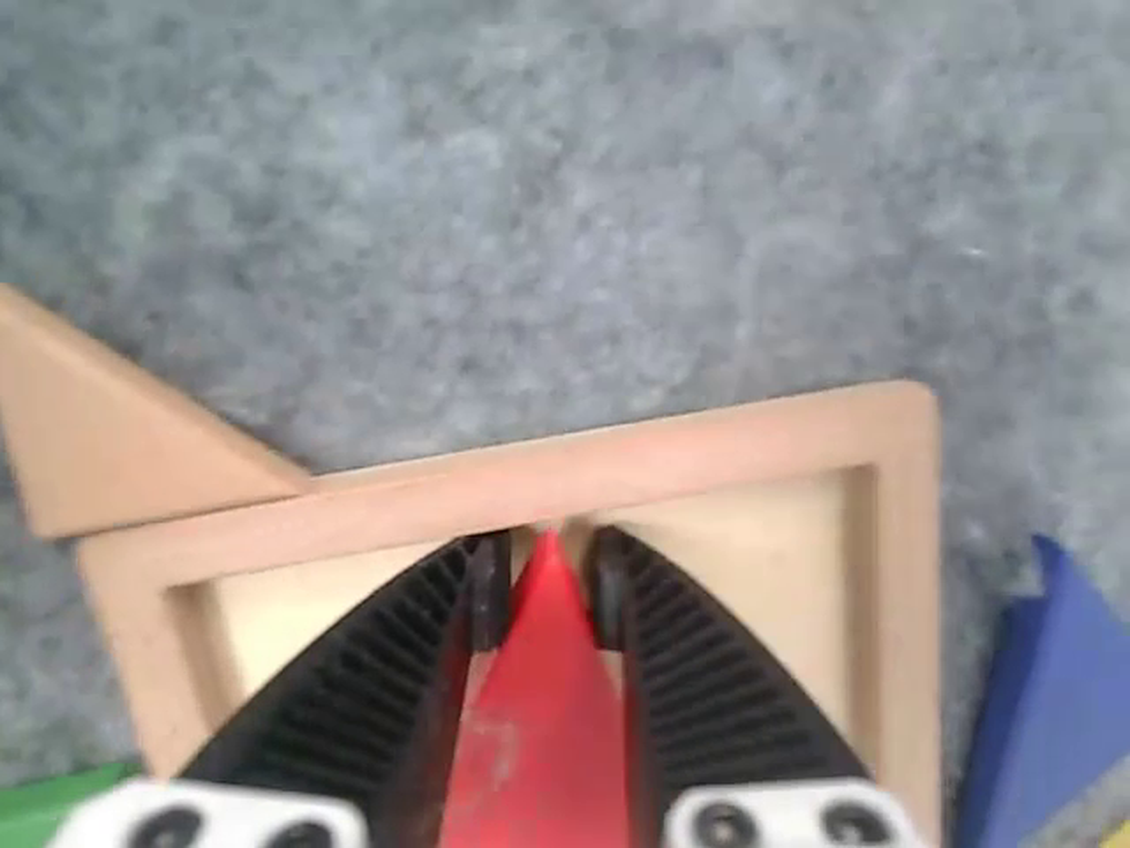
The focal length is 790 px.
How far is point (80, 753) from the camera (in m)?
0.125
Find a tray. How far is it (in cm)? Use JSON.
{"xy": [707, 442], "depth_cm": 11.7}
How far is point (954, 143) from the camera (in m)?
0.120
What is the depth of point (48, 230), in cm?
10.5
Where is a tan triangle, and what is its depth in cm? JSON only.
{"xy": [108, 442], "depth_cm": 10.7}
